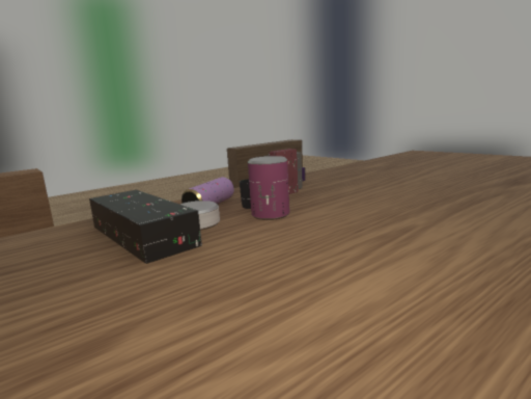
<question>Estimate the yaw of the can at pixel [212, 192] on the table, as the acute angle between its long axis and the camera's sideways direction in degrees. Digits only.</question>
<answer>65</answer>
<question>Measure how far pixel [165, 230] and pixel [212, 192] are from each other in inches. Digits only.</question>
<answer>10</answer>
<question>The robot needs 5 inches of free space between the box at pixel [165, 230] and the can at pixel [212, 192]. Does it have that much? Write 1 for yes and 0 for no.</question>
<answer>0</answer>
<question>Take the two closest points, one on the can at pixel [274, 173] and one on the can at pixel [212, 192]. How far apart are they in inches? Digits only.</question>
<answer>4</answer>
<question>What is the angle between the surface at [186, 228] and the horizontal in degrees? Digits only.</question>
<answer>90</answer>
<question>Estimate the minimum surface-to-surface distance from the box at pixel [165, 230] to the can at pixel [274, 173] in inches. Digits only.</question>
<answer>6</answer>
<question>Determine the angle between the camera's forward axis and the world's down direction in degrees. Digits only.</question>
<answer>76</answer>
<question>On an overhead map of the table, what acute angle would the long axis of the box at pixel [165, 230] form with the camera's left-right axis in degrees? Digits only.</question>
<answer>50</answer>
